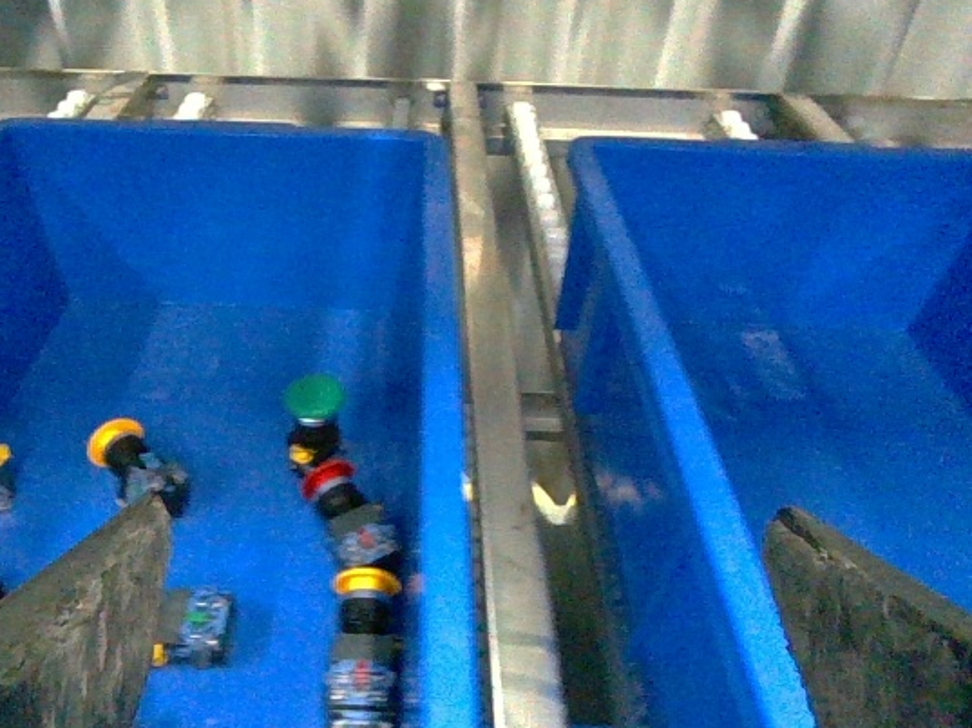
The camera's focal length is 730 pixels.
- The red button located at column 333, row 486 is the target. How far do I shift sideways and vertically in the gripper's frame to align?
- left 1.8 in and down 9.1 in
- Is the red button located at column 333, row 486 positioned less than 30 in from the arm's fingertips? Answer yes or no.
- yes
